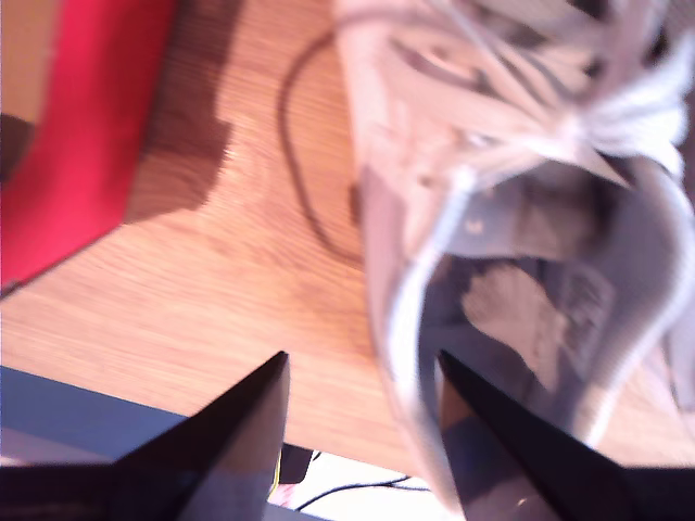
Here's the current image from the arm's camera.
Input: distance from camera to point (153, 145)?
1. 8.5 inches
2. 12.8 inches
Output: 1.
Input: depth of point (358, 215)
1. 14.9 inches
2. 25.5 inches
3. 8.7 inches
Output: 3.
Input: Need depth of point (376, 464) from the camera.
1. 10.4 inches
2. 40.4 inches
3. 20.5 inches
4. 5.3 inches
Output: 1.
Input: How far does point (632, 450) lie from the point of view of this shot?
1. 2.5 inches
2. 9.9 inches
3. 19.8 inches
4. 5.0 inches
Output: 2.
